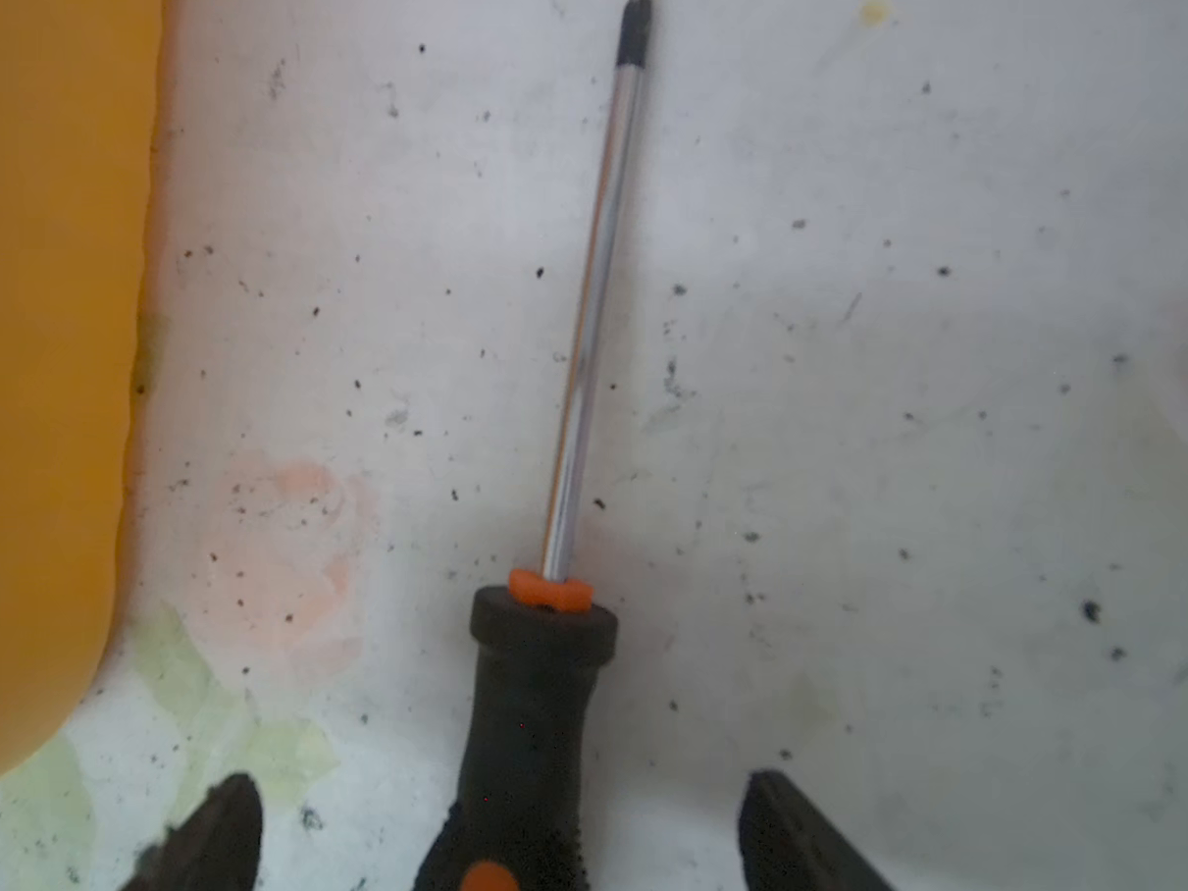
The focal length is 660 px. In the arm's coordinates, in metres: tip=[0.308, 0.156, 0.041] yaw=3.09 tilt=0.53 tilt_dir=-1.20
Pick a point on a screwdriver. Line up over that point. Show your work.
Screwdriver: at (532, 696)
Where the gripper would land: (515, 759)
Error right in the image ≈ 0.003 m
Error up in the image ≈ 0.009 m
Image right, in the arm's axes = (cos(yaw), sin(yaw)) = (cos(3.09), sin(3.09)) = (-0.999, 0.052)
Image up, in the arm's axes = (-sin(yaw), cos(yaw)) = (-0.052, -0.999)
Move = error right * image right + error up * image up = 0.003 * (-0.999, 0.052) + 0.009 * (-0.052, -0.999) = (-0.003, -0.009) m
Target = tip + move = (0.308, 0.156) + (-0.003, -0.009) = (0.305, 0.147) m
Distance to move = sqrt((-0.003)^2 + (-0.009)^2) = 0.009 m
Already lined up (within 0.02 m)? 0.009 < 0.02, so yes
